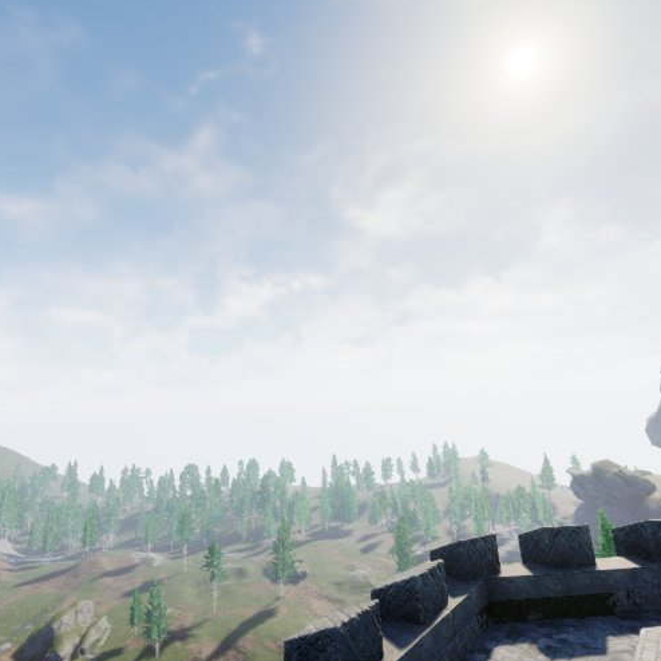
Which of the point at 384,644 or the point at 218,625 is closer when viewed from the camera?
the point at 384,644

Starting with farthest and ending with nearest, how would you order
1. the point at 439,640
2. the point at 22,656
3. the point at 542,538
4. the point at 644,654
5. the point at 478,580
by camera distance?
the point at 22,656 → the point at 542,538 → the point at 478,580 → the point at 439,640 → the point at 644,654

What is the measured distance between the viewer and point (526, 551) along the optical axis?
13.4 meters

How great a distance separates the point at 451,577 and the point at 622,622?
4.15 m

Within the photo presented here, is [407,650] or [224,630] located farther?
[224,630]

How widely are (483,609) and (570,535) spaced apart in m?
3.34

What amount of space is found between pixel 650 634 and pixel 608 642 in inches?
91.5

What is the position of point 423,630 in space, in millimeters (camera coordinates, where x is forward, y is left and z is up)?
(8982, -1772, -6014)

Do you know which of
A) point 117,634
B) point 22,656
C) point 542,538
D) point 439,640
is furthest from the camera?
point 117,634

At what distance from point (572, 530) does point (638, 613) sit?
231 centimetres

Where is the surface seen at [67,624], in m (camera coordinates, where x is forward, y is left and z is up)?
(65.80, 42.06, -46.49)

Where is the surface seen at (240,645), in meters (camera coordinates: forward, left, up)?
(67.85, 14.78, -49.46)

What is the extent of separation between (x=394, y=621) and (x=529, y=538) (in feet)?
19.3

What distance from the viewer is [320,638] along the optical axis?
7267 millimetres

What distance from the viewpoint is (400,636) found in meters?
8.77

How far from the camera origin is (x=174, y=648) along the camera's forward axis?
65.6m

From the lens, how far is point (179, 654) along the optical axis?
211ft

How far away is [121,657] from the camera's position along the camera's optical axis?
6279cm

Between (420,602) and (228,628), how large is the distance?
7950 cm

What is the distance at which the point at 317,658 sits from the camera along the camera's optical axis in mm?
7247

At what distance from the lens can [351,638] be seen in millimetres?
7370

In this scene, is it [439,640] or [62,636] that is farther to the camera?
[62,636]

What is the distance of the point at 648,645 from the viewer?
8459mm
